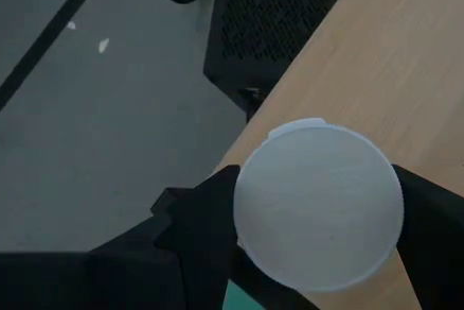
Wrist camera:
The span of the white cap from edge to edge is 42 mm.
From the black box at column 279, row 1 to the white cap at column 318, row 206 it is 619 mm.
